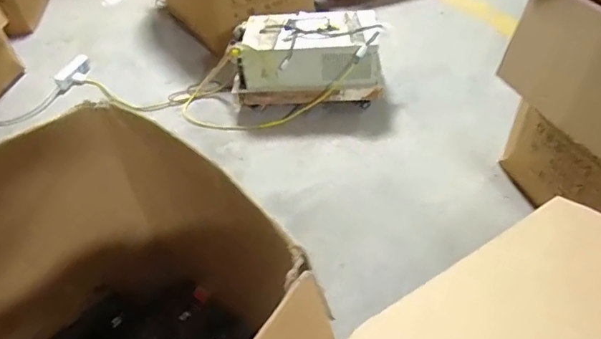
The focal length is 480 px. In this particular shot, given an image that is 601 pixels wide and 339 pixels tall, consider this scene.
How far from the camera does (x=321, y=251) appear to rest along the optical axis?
1107mm

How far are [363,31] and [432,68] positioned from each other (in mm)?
307

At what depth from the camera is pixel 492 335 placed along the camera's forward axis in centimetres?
56.0

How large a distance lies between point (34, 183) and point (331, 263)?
2.047ft

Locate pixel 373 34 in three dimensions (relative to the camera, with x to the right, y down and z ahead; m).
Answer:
(0.215, -0.395, 1.401)

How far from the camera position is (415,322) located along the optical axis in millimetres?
595

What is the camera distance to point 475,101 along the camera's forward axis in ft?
4.683

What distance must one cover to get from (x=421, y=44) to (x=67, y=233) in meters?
1.341

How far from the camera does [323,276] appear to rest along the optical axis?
3.459 feet

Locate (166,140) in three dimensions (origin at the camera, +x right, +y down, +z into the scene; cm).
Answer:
(-23.1, -5.1, 82.7)

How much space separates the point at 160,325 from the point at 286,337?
59.5 cm

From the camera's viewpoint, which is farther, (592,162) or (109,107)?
(592,162)

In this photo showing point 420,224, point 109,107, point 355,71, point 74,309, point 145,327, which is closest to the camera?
point 109,107

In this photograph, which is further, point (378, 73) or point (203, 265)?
point (378, 73)

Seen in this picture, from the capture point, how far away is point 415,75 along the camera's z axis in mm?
1578

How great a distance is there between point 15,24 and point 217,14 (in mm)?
1022

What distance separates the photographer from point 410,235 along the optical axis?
3.773 ft

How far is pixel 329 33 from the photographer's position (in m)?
1.423

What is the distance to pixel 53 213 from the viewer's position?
778 mm

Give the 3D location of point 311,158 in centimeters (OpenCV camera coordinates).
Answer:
(3.1, -3.1, 136.1)

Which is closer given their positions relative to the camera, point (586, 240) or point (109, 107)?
point (586, 240)

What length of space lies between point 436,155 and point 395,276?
16.46 inches

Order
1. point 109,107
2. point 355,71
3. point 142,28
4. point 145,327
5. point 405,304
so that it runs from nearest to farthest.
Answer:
point 405,304, point 109,107, point 145,327, point 355,71, point 142,28
